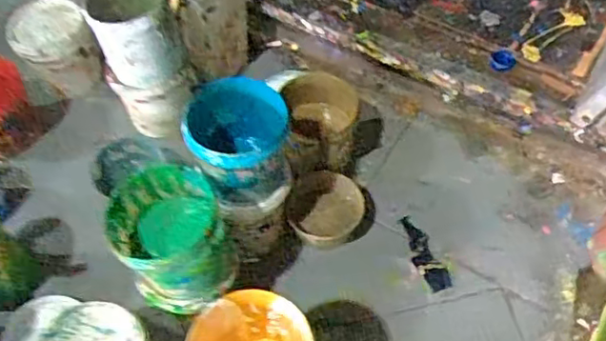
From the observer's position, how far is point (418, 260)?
0.916 m

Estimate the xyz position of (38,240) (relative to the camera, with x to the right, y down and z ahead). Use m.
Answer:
(-0.392, 0.104, 0.941)

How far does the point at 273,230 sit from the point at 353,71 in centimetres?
39.2

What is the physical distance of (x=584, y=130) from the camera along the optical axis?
888 millimetres

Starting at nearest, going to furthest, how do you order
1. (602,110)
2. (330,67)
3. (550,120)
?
1. (602,110)
2. (550,120)
3. (330,67)

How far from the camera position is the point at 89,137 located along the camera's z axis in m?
1.062

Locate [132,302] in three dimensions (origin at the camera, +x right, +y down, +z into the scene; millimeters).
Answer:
(-244, 190, 912)

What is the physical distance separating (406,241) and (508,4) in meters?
0.428

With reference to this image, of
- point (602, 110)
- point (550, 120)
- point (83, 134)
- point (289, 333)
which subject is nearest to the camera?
point (289, 333)

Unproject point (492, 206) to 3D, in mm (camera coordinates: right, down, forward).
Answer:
(293, 55, 983)

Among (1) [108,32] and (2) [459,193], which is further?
(2) [459,193]

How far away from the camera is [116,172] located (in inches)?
37.86

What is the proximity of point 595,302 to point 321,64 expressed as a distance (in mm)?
599

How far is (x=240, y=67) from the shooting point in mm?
1123

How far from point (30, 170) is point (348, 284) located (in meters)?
0.535

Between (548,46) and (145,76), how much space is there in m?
0.620

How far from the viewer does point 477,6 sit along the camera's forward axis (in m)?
1.038

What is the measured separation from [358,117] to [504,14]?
288 mm

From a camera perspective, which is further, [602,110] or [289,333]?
[602,110]

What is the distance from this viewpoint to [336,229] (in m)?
0.923

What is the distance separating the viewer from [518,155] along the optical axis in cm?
102.5

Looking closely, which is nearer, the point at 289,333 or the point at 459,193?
the point at 289,333

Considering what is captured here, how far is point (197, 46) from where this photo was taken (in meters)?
1.061
